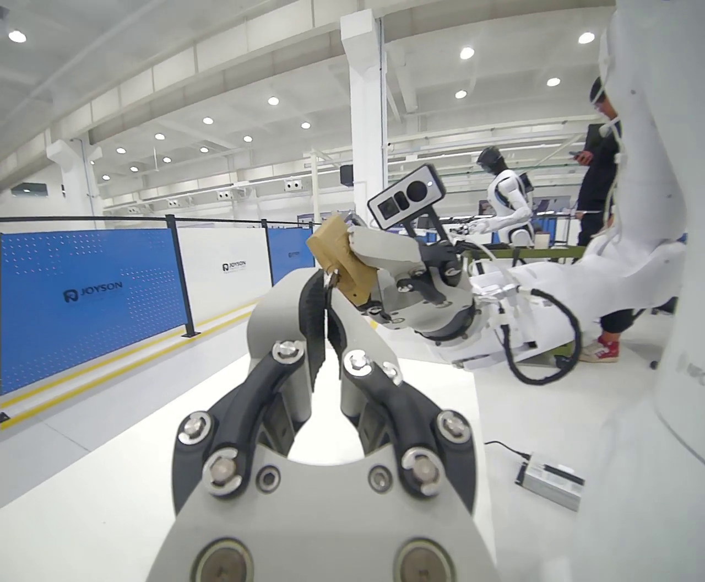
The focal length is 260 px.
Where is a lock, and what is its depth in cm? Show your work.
Position in the image: (337, 256)
Endpoints: (321, 225), (369, 299)
Size in the image = √((369 − 321)² + (299 − 225)²) = 88 px
True size ≈ 4.9 cm
Depth = focal length × true size / size in the image = 260 × 4.9 / 88 = 14.5 cm
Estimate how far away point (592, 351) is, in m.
1.822
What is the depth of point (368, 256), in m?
0.146
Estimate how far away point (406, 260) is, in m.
0.156
